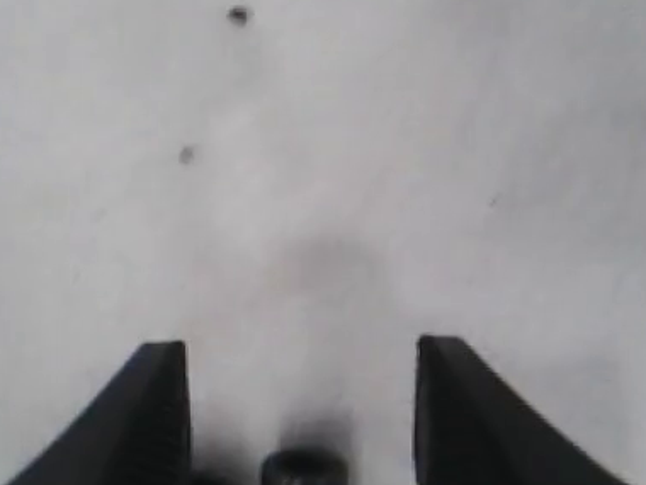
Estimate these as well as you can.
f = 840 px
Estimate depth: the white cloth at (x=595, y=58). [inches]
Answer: 6.6 inches from the camera.
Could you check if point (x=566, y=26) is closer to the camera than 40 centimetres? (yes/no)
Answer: yes
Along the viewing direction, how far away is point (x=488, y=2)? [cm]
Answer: Its depth is about 17.2 centimetres.
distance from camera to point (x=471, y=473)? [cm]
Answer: Maybe 9.2 centimetres.
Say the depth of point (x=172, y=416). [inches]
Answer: Estimated at 4.2 inches.
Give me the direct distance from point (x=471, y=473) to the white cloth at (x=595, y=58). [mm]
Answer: Looks like 105 millimetres.
